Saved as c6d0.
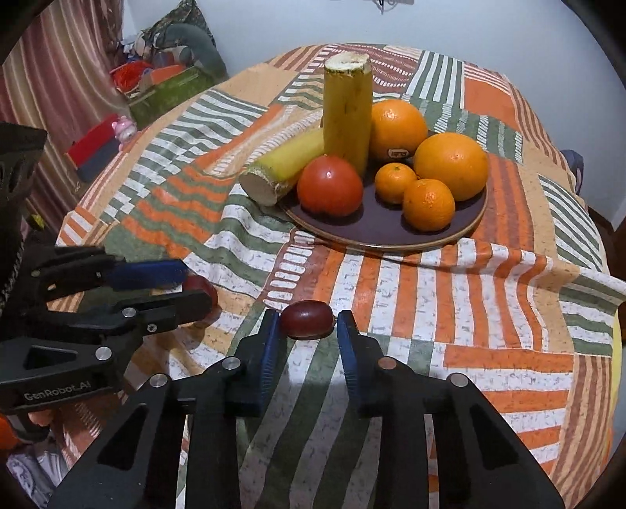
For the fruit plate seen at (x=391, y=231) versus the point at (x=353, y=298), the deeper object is the fruit plate seen at (x=391, y=231).
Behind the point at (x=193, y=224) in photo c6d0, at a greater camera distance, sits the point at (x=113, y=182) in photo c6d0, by 68mm.
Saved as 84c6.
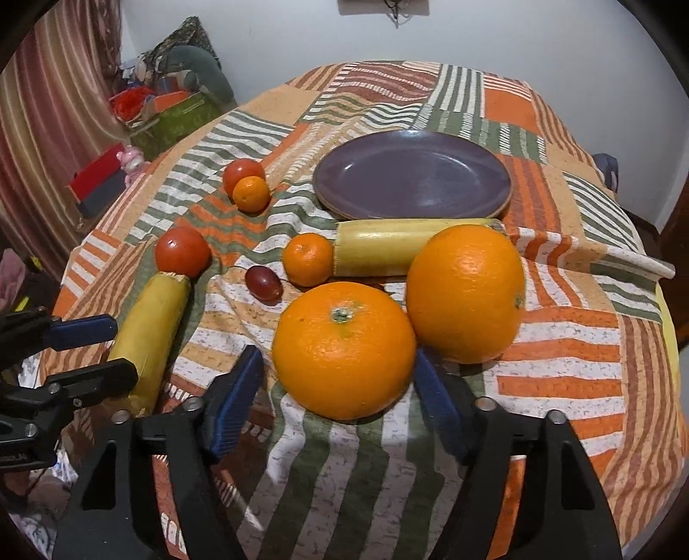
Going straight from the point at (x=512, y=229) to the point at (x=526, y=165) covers 173mm.
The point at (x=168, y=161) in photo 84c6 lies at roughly 312mm from the camera.
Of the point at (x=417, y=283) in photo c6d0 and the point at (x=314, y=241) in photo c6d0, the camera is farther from the point at (x=314, y=241) in photo c6d0.
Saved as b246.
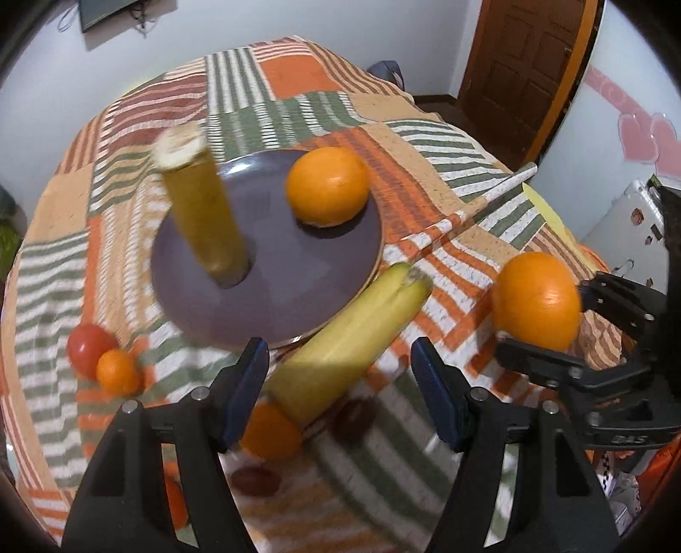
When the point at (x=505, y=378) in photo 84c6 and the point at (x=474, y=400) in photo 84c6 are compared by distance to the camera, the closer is the point at (x=474, y=400) in photo 84c6.
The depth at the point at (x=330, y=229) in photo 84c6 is 207mm.
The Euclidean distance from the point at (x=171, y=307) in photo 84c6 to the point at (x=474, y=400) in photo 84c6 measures 175mm.
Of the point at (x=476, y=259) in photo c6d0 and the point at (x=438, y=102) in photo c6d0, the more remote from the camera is the point at (x=438, y=102) in photo c6d0.
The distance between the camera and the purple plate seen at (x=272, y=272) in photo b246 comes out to 188mm.
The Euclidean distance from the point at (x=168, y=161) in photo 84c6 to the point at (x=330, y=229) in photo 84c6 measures 306mm.
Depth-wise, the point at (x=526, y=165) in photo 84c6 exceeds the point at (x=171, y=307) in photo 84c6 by 93mm.
